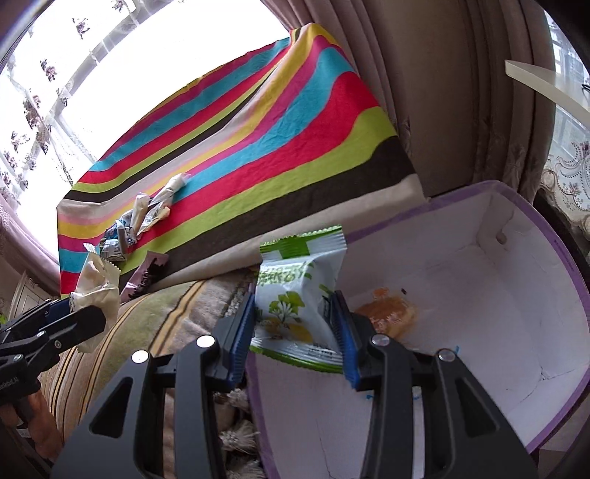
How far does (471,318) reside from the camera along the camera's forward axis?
20.2cm

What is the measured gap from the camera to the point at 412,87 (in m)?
0.444

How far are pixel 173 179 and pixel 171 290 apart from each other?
0.223m

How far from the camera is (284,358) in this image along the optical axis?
9.5 cm

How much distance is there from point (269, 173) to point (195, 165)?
232 mm

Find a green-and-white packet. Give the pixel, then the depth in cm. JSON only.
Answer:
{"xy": [295, 291], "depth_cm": 9.6}

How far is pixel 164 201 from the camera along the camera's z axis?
314 millimetres

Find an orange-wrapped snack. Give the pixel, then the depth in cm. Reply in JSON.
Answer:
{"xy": [390, 313], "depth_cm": 21.1}

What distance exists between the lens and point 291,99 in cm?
30.9

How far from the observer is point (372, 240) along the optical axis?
0.714ft

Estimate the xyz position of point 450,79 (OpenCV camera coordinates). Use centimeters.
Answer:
(46.3, -48.4, 41.9)

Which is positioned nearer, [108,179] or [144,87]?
[144,87]

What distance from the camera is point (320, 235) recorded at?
11.3cm

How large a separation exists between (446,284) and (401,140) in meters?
0.497

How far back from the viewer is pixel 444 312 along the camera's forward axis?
0.223 metres

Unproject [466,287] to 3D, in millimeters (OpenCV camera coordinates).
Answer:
(222, 57, 227)

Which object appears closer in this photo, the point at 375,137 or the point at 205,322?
the point at 205,322

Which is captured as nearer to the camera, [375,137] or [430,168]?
[375,137]

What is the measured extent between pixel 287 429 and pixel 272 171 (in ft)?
0.970
